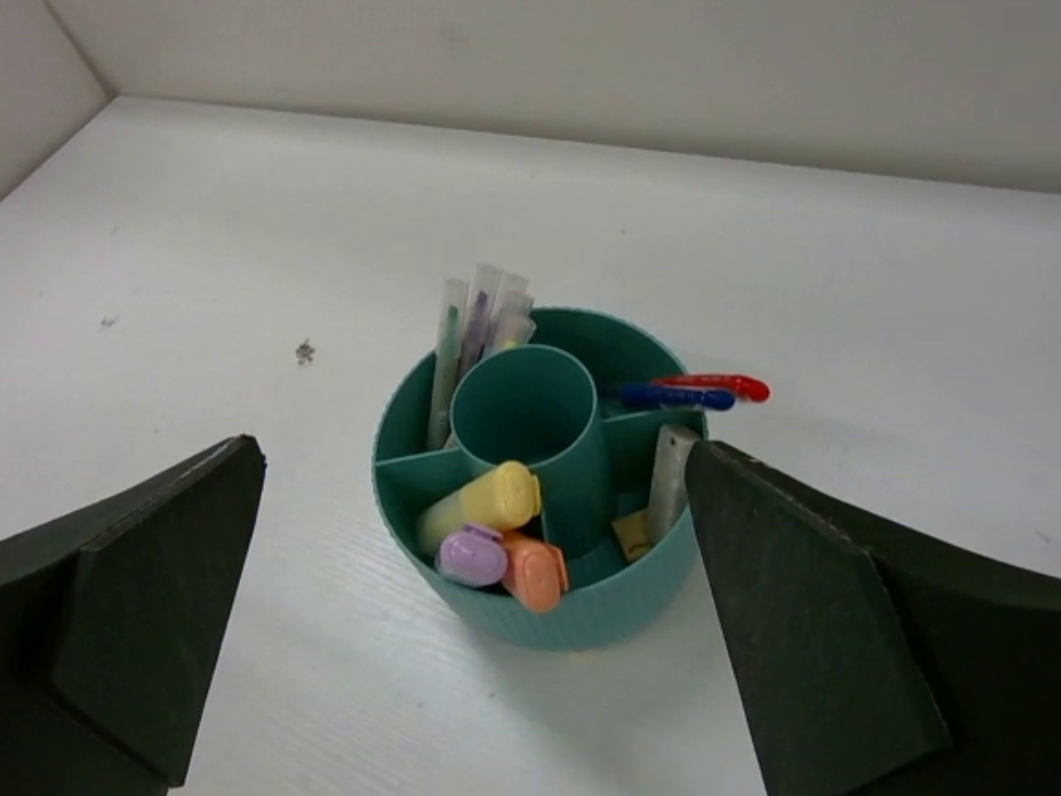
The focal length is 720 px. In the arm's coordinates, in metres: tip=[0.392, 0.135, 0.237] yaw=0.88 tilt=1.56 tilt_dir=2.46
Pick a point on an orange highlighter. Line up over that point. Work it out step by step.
Orange highlighter: pixel (538, 577)
Going straight down, the gripper lands at: (590, 727)
Gap right in the image ~ -0.003 m
Gap up in the image ~ 0.021 m
Image right, in the arm's axes = (cos(yaw), sin(yaw)) = (cos(0.88), sin(0.88)) = (0.637, 0.771)
Image up, in the arm's axes = (-sin(yaw), cos(yaw)) = (-0.771, 0.637)
Move = gap right * image right + gap up * image up = -0.003 * (0.637, 0.771) + 0.021 * (-0.771, 0.637) = (-0.018, 0.011) m
Target = tip + move = (0.392, 0.135) + (-0.018, 0.011) = (0.374, 0.146) m
Length of the move = sqrt((-0.018)**2 + 0.011**2) = 0.021 m
Already lined up (within 0.02 m)? 0.021 >= 0.02, so no
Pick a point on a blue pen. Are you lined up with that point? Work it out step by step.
Blue pen: pixel (635, 394)
Going straight down, the gripper lands at: (590, 727)
Gap right in the image ~ 0.040 m
Gap up in the image ~ 0.111 m
Image right, in the arm's axes = (cos(yaw), sin(yaw)) = (cos(0.88), sin(0.88)) = (0.637, 0.771)
Image up, in the arm's axes = (-sin(yaw), cos(yaw)) = (-0.771, 0.637)
Move = gap right * image right + gap up * image up = 0.040 * (0.637, 0.771) + 0.111 * (-0.771, 0.637) = (-0.060, 0.102) m
Target = tip + move = (0.392, 0.135) + (-0.060, 0.102) = (0.332, 0.237) m
Length of the move = sqrt((-0.060)**2 + 0.102**2) = 0.118 m
Lined up (within 0.02 m)? 0.118 >= 0.02, so no
